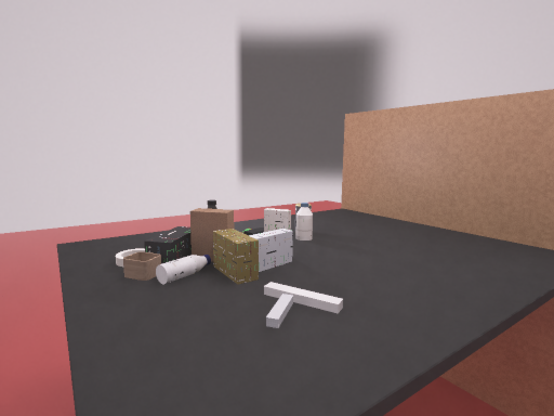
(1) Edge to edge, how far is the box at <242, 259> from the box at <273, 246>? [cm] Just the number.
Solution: 1
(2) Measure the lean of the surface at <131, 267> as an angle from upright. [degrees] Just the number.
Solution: 0
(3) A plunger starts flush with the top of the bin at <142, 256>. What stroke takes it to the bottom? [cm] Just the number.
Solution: 5
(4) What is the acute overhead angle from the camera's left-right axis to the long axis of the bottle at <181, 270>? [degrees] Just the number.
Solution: 53
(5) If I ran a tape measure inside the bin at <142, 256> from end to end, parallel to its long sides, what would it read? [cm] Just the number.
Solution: 7
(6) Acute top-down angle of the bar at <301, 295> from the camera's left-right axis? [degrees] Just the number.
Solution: 30
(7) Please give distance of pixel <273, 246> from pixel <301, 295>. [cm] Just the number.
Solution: 24
